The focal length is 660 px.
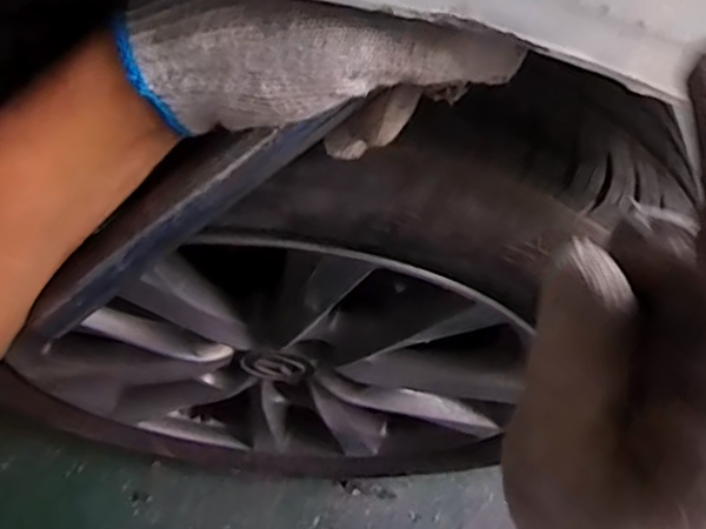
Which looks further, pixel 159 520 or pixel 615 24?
pixel 159 520

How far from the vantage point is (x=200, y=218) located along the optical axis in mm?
272

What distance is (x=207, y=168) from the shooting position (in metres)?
0.263

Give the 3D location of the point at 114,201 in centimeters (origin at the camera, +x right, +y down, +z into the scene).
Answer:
(-9.8, -2.6, 27.3)

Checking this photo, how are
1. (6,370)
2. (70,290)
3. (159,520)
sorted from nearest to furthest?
(70,290) < (6,370) < (159,520)

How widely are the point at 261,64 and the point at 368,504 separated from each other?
69.6cm

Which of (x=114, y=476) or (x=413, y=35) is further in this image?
(x=114, y=476)

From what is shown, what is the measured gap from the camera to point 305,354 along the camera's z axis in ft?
1.740

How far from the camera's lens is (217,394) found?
1.940 feet

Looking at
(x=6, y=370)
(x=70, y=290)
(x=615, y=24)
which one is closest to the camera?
(x=615, y=24)

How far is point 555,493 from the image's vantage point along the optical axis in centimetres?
19.1

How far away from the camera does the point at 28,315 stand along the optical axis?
0.300 m

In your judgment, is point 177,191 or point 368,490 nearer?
point 177,191

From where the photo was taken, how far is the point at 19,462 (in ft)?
2.788

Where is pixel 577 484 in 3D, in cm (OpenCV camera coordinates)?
(6.2, 6.1, 18.5)

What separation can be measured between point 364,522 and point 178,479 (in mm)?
237

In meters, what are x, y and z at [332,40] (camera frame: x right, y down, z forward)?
(-0.006, -0.068, 0.200)

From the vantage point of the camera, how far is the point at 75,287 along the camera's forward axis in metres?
0.294

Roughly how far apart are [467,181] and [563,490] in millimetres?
154

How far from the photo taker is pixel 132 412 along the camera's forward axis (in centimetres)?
65.7

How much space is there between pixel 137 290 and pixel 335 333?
0.484 ft

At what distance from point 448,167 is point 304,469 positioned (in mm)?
551

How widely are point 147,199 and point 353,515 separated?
626 millimetres
